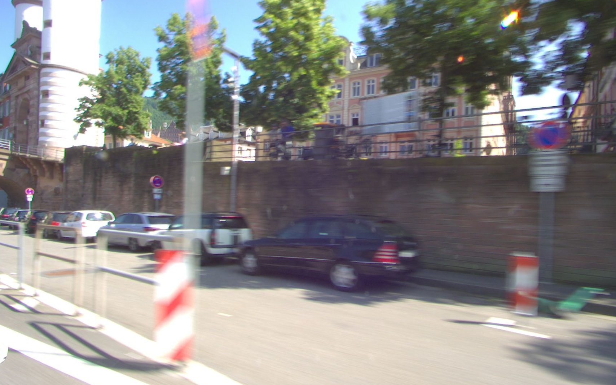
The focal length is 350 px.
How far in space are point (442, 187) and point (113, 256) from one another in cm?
1050

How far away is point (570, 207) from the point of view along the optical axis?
6896 mm

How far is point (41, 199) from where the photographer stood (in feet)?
119

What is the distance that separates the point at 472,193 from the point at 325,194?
4.37 m

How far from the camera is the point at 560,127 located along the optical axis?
700 centimetres

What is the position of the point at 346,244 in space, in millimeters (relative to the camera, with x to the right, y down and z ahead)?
(745, 969, 6760)

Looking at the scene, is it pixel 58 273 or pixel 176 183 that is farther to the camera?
pixel 176 183

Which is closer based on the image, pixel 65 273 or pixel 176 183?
pixel 65 273

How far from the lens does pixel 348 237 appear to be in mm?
6858

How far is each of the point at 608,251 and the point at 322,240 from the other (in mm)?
5427

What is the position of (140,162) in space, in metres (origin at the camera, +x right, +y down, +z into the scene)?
(-9.32, -1.56, 20.14)

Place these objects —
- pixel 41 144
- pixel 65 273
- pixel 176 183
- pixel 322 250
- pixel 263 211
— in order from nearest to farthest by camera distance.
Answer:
1. pixel 322 250
2. pixel 65 273
3. pixel 263 211
4. pixel 176 183
5. pixel 41 144

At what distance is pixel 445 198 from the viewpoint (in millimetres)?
8547

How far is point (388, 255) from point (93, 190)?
2345 centimetres

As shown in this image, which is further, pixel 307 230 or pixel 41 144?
pixel 41 144

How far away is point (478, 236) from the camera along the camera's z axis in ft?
26.2

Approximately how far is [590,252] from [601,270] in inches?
14.1

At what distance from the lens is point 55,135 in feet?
119

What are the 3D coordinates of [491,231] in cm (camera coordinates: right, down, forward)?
(414, 86, 782)

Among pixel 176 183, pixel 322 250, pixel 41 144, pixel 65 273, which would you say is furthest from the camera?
pixel 41 144

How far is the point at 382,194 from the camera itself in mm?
9690

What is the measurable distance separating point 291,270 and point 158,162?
13.9 metres

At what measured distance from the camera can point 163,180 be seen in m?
18.3
